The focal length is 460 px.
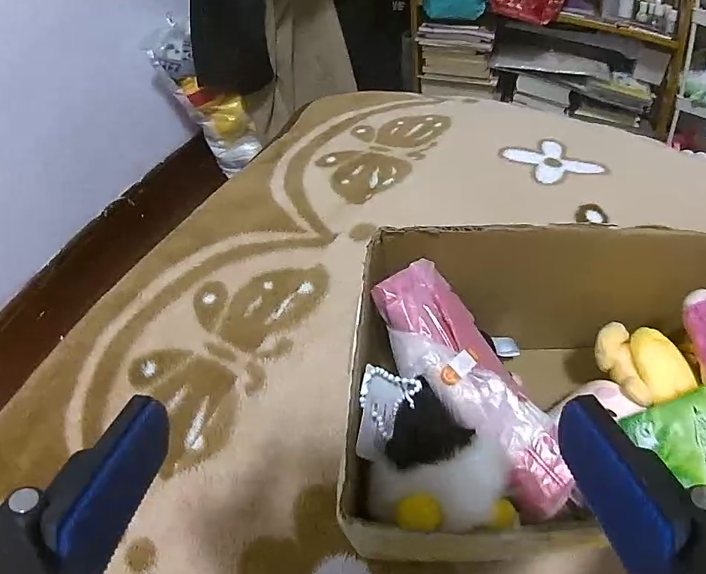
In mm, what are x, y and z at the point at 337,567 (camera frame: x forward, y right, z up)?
(218, -9, -153)

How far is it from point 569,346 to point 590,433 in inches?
8.83

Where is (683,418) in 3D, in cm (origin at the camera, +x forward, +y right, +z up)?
(15.8, 14.3, -5.9)

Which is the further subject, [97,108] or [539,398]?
[97,108]

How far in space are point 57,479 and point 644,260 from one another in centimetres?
27.4

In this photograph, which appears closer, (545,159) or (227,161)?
(545,159)

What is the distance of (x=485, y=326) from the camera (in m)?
0.281

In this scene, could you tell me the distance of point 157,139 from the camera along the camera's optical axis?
3.777 feet

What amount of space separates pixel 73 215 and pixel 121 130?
247 millimetres

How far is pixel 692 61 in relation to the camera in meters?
0.822

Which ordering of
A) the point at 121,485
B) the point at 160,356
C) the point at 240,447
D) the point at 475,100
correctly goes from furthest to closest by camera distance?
the point at 475,100, the point at 160,356, the point at 240,447, the point at 121,485

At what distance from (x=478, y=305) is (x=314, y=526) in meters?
0.159

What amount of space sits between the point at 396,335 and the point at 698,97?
3.617 feet

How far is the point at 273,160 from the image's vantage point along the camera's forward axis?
1.705 feet

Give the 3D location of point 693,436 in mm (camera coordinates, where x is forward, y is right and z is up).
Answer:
(151, 145, -66)

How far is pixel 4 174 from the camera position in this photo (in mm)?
792

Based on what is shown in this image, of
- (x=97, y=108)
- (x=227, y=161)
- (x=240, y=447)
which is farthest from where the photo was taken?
(x=227, y=161)

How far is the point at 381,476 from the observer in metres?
0.171

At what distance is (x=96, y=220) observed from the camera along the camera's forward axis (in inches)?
42.21

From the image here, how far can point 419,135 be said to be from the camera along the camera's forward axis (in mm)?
517

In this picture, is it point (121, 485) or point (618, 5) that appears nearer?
point (121, 485)

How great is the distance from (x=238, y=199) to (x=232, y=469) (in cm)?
29.3

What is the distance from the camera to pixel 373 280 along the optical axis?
21.9 cm
